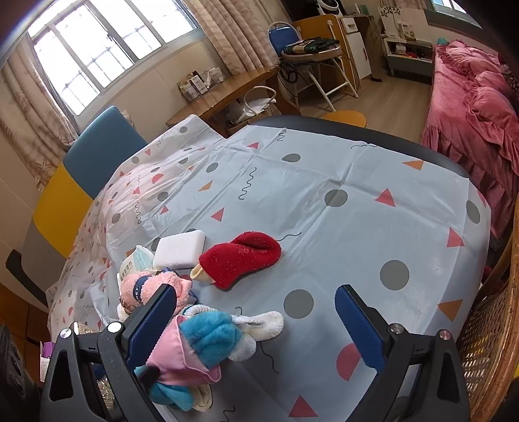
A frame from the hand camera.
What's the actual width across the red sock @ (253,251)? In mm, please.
42 mm.
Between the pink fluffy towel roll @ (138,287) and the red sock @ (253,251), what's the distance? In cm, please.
16 cm.
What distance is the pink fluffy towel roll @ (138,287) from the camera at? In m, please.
0.22 m.
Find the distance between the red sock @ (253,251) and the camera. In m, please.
0.22 m.
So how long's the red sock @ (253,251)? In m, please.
0.09 m.
